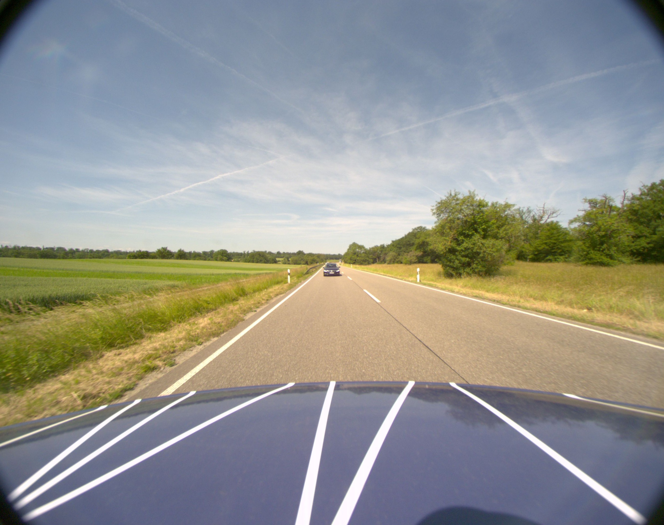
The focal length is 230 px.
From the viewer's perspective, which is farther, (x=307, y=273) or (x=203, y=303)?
(x=307, y=273)

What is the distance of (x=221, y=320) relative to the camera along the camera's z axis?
6.95m

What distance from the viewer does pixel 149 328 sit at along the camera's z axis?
5920 millimetres

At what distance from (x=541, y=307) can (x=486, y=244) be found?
12.9 m

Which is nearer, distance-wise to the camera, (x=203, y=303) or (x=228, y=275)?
(x=203, y=303)

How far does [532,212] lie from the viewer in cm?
6936

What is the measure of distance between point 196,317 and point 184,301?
66 cm

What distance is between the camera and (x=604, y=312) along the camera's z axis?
695 cm

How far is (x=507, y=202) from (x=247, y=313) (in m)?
23.2

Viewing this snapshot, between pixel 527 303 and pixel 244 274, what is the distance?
41.2 m

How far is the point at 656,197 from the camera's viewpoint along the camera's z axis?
129 feet

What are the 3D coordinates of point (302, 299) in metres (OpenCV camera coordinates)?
(-1.43, 1.58, 10.90)

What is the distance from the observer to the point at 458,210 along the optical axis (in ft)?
69.5

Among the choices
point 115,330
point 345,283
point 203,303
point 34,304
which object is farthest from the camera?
point 345,283

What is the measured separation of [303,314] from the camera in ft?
25.2

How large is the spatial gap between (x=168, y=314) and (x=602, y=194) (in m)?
44.1

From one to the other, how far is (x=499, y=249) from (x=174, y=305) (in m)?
21.5

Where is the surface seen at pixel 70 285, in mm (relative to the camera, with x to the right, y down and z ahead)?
(-19135, 1479, 16957)

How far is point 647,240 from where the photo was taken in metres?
36.7

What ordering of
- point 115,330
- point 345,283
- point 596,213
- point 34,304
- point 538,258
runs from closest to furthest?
point 115,330
point 34,304
point 345,283
point 596,213
point 538,258

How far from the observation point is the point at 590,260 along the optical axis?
29.4 m

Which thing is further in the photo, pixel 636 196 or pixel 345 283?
pixel 636 196

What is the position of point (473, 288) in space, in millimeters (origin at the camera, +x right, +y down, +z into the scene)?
(7888, 1315, 13157)
